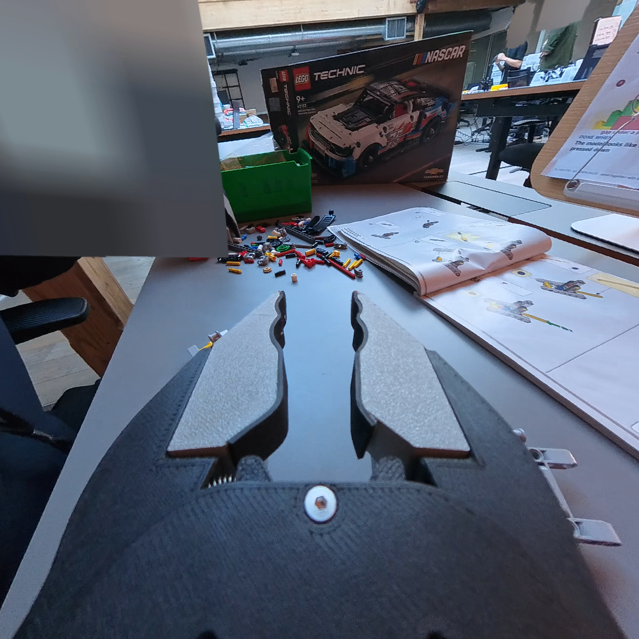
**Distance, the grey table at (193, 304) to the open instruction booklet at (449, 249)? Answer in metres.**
roughly 0.330 m

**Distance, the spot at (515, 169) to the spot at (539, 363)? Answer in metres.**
roughly 3.869 m

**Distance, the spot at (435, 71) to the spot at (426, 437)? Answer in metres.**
roughly 0.770 m

